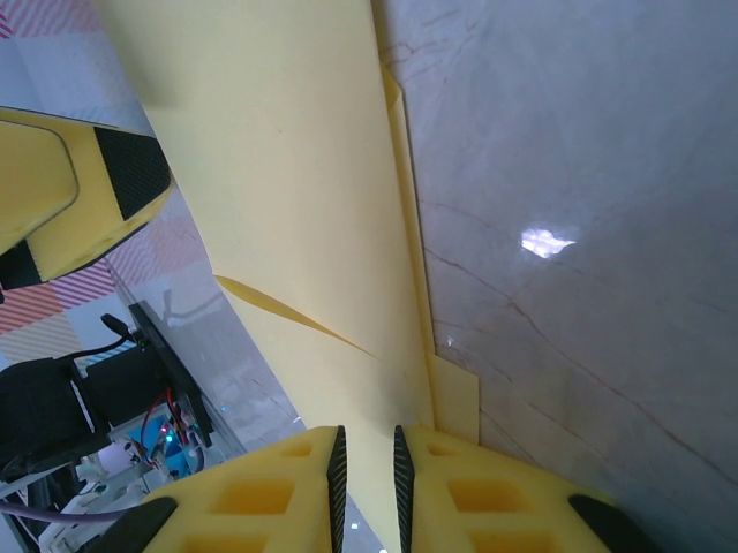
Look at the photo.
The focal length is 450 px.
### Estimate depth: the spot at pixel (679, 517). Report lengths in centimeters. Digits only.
5.4

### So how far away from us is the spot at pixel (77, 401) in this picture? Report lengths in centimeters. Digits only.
38.2

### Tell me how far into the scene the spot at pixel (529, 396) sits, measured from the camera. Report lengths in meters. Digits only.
0.066

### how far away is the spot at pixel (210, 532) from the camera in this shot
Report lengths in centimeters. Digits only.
5.7

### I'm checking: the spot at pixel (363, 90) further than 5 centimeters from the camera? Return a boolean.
true

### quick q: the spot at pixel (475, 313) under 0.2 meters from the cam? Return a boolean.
true

